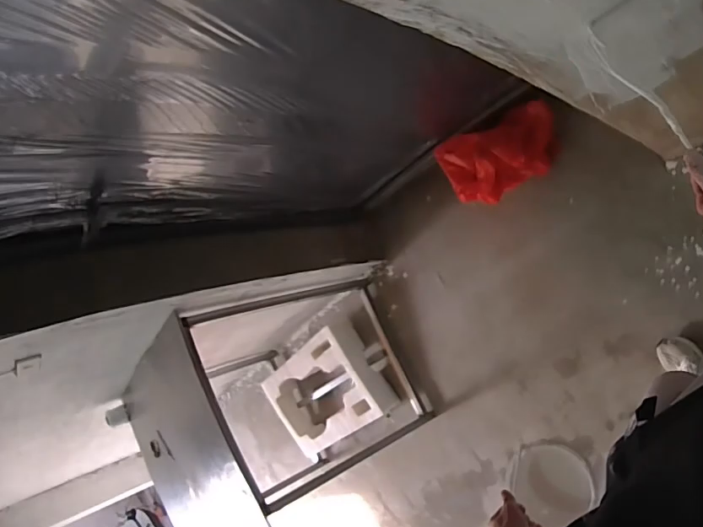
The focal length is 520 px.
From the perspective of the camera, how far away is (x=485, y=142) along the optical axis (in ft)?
4.82

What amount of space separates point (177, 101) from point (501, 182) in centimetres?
96.8

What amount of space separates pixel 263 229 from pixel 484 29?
3.881ft

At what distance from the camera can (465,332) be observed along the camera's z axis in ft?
5.72

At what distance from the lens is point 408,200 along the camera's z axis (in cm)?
184.6

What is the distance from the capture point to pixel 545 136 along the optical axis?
140.3cm

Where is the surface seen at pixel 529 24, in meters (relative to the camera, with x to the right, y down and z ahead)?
(0.152, -0.237, 0.448)

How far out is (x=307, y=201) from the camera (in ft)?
5.43

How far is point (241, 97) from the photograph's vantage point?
106.5 cm

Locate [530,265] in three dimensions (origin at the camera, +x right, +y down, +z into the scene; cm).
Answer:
(55.8, 0.4, 155.4)

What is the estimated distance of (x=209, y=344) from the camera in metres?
1.91

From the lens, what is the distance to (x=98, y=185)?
3.658ft

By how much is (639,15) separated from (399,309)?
1.55m

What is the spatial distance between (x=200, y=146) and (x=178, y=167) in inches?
3.52

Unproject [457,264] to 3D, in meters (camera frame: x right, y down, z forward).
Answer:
(0.364, 0.004, 1.756)

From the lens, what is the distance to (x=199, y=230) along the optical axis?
1407 mm
